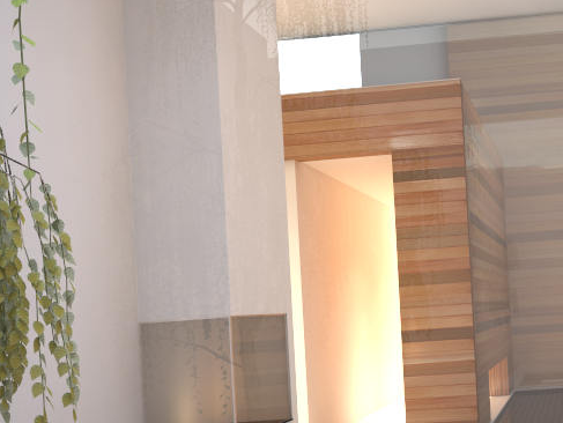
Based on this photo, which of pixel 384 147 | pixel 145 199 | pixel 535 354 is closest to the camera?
pixel 535 354

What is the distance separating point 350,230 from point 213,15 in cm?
91

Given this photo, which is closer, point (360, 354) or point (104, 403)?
point (360, 354)

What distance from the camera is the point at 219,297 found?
3.52 m

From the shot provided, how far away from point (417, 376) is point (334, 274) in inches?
18.2

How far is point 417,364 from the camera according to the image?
3293 mm

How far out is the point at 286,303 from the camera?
3452 mm

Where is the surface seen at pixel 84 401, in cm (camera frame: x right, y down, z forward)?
(-67, 68, 364)

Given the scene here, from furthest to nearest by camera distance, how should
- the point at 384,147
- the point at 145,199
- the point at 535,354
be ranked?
the point at 145,199, the point at 384,147, the point at 535,354

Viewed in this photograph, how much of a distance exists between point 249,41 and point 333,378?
1219mm

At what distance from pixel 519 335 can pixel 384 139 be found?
83 cm

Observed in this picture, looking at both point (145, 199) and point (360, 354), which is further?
point (145, 199)

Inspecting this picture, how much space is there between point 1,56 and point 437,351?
6.24ft

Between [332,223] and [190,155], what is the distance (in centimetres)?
57

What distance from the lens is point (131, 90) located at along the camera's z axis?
3.69m

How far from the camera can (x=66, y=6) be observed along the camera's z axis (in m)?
3.79

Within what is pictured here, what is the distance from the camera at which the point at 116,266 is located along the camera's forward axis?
365 cm

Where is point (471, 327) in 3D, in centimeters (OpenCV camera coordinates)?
(64, 39, 325)

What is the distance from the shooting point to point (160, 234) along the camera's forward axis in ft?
11.8

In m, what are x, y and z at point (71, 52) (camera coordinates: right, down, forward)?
(-0.73, -0.55, 3.77)

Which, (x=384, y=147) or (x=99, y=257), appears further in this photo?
(x=99, y=257)

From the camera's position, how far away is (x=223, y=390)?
349cm

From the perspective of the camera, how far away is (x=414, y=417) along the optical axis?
3279mm
